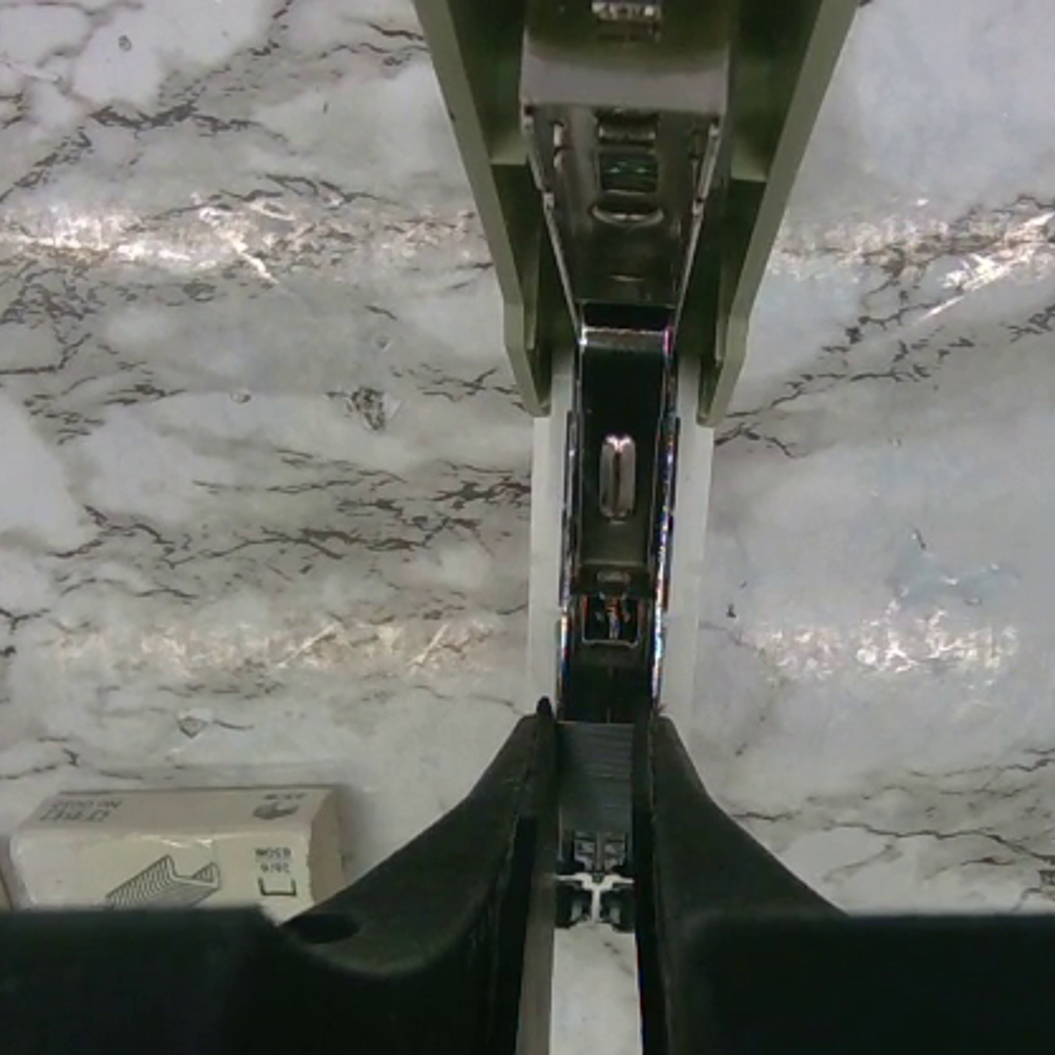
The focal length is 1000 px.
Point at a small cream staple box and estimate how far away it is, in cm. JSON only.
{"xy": [183, 846], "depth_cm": 17.5}
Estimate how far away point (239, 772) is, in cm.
18.9
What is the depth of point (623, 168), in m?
0.086
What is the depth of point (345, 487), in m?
0.174
